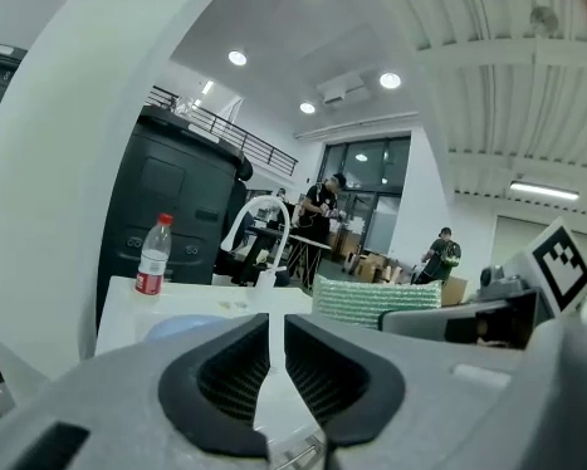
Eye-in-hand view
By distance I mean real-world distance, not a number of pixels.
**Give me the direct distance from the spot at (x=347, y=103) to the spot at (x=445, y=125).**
4.27 m

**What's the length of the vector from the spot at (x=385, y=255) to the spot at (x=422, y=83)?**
4.28 m

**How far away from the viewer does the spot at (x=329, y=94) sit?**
4.84 m

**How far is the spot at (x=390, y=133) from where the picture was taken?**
5.13 m

